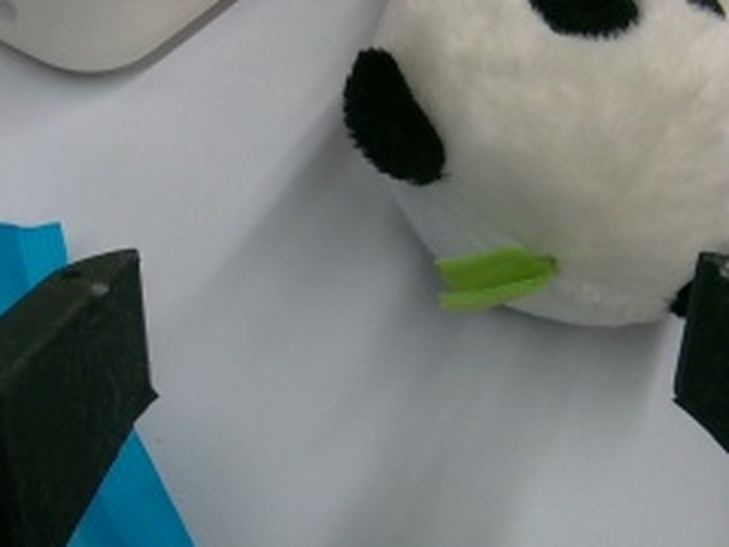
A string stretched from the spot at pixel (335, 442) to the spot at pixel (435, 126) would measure 95 mm.
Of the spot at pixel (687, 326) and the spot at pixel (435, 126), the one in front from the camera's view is the spot at pixel (687, 326).
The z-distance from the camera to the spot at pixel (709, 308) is 93 mm.
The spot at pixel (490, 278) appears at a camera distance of 165 mm.
